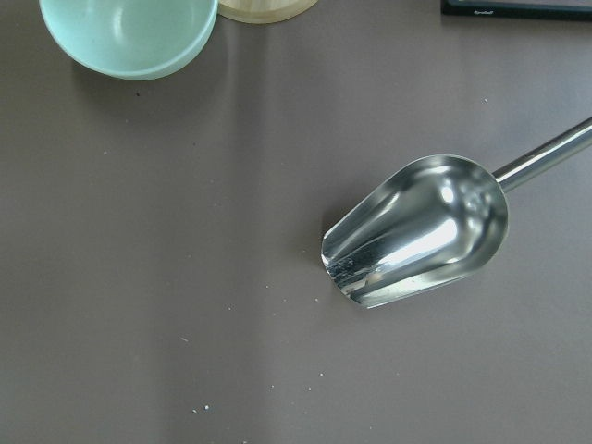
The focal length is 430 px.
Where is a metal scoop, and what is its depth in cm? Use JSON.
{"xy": [432, 224], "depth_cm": 33.7}
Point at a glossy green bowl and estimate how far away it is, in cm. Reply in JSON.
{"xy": [124, 39], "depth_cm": 37.0}
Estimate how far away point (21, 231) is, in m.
0.374
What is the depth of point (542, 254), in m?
0.366
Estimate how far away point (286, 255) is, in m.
0.370
